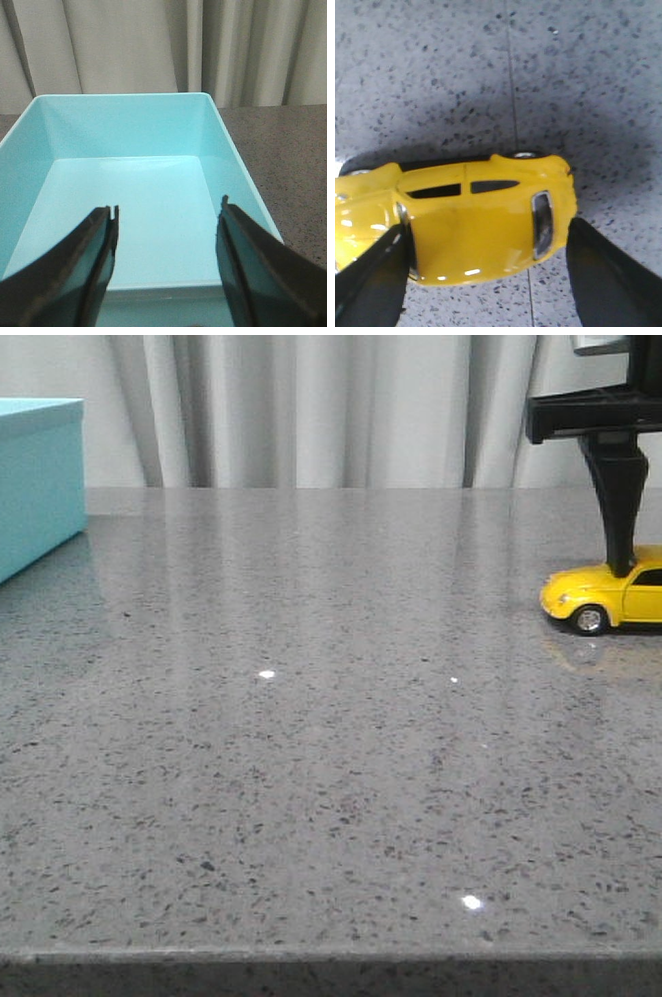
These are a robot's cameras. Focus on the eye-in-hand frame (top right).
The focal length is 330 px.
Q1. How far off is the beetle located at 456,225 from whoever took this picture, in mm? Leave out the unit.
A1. 110

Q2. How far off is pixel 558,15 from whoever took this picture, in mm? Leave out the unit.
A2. 138

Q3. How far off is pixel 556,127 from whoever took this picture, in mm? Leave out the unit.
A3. 151

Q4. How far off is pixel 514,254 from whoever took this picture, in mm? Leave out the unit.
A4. 113

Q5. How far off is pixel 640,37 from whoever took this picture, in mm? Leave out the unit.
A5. 145

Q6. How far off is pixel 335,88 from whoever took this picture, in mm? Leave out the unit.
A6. 135

